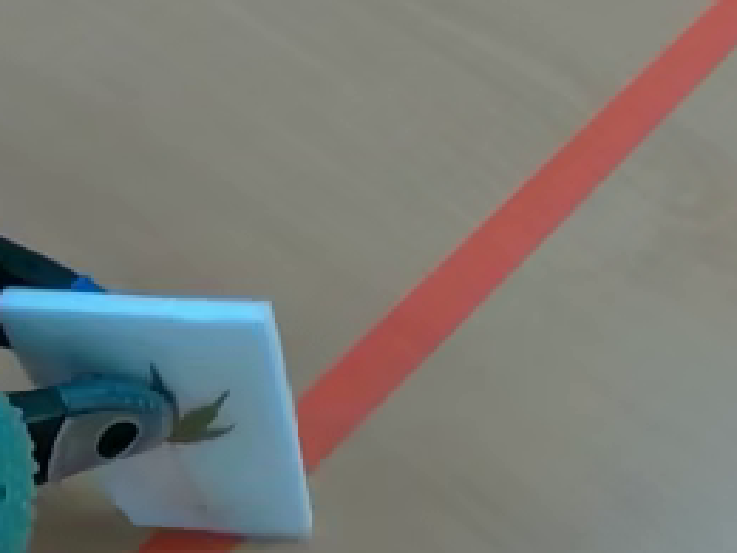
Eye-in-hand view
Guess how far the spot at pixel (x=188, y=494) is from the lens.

298 millimeters

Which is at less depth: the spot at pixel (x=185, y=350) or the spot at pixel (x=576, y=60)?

the spot at pixel (x=185, y=350)

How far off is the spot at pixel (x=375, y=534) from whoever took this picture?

311 millimeters

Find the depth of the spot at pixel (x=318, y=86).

423 millimeters

